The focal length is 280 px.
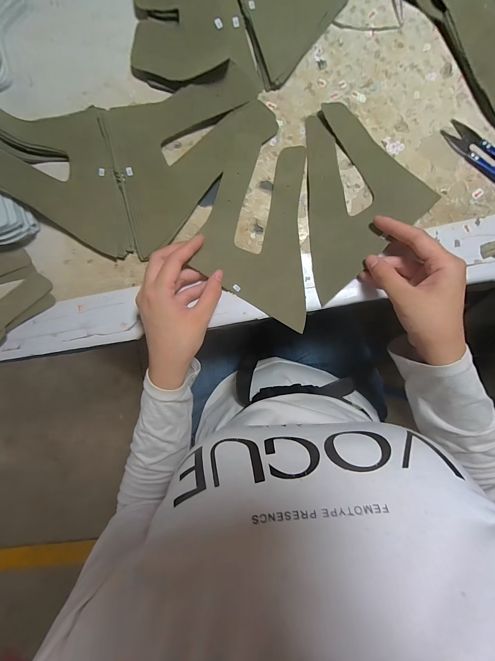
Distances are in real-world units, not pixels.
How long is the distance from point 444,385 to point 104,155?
0.410m

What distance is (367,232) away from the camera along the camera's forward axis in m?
0.287

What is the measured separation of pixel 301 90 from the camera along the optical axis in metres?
0.296

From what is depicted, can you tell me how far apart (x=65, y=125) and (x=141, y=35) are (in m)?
0.121

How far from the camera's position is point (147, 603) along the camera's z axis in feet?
0.511

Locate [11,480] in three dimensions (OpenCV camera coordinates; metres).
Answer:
(-1.187, 0.754, 1.410)

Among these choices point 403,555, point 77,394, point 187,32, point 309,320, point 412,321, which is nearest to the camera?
point 403,555

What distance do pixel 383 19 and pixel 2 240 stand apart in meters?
0.458

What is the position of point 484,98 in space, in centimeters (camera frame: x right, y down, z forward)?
(23.2, -22.8, 27.5)

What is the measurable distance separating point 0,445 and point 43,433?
23.0 cm

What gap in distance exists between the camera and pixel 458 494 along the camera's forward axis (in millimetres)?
177

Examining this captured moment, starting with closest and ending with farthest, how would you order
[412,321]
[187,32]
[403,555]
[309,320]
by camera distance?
[403,555] < [412,321] < [187,32] < [309,320]

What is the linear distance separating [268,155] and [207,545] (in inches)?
13.60

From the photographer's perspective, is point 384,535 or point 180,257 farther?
point 180,257

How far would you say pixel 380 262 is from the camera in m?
0.270

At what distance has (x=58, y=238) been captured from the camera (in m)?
0.321

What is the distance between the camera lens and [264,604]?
136 mm

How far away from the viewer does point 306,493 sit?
181 mm

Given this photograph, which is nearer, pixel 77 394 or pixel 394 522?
pixel 394 522

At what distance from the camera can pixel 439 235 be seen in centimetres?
29.1

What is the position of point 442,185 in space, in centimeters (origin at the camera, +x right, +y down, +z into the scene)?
(20.2, -15.0, 28.9)

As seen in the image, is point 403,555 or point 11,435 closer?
point 403,555

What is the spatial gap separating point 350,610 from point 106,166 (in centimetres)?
40.0
